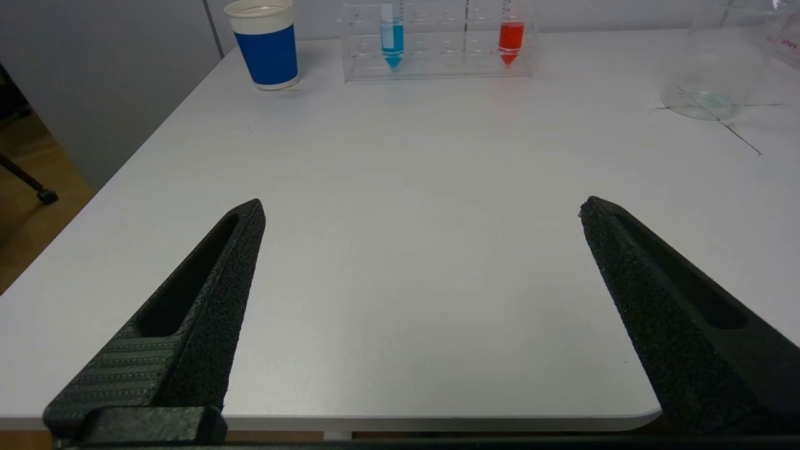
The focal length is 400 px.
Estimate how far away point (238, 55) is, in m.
0.62
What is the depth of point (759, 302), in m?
0.25
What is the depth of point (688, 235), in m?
0.29
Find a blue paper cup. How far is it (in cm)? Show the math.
Pixel: (270, 70)
Opposite edges: (239, 46), (295, 42)
Size in the image = √((295 - 239)² + (46 - 42)²) = 56 px
Actual size ≈ 6.5 cm
Distance = focal length × actual size / size in the image = 400 × 6.5 / 56 = 46.4 cm
